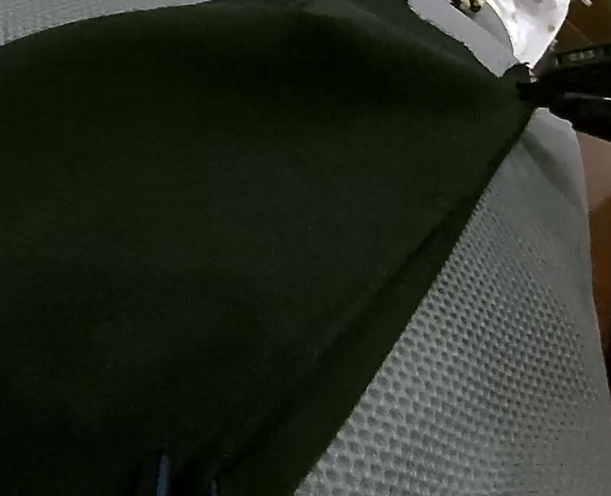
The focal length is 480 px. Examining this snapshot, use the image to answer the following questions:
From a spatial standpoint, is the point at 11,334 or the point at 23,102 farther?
the point at 23,102

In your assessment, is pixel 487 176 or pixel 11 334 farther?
pixel 487 176

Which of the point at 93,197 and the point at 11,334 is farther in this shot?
the point at 93,197

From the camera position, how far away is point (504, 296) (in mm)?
215

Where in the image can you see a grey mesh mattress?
[454,479]

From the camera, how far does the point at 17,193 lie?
13.3 centimetres

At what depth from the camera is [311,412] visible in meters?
0.139

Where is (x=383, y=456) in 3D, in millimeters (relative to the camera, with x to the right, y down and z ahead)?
(27, 64, 143)

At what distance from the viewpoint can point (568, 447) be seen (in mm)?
184

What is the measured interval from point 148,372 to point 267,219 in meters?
0.069

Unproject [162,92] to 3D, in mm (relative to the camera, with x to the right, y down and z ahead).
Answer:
(-54, -64, 181)

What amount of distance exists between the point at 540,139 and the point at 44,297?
378mm

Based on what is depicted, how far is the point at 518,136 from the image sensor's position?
0.325 m

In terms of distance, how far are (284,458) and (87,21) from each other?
0.625ft

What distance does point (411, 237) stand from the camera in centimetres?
19.7

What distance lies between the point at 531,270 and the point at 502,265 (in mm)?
25

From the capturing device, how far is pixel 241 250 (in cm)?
15.4

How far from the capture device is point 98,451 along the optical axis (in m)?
0.103
